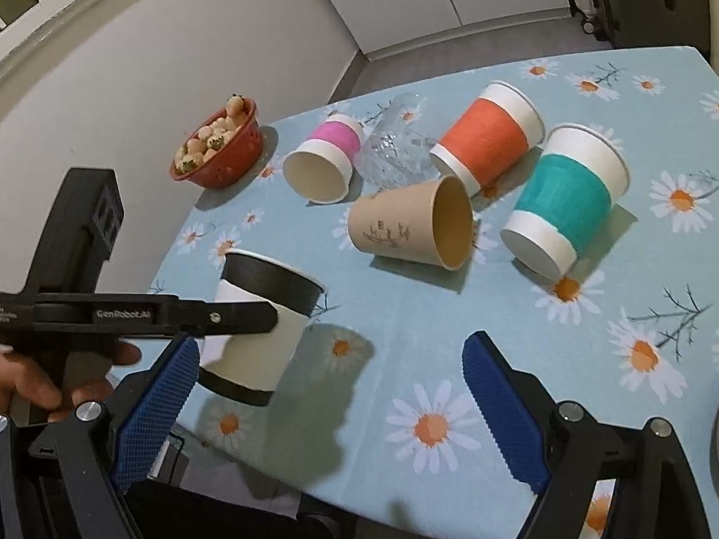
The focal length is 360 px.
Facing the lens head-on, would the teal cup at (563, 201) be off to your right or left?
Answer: Left
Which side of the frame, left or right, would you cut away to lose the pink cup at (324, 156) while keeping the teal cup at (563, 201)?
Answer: Left
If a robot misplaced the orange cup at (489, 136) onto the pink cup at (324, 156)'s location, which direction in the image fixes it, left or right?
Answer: Right
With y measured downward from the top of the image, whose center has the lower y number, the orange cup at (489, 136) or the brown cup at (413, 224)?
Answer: The orange cup
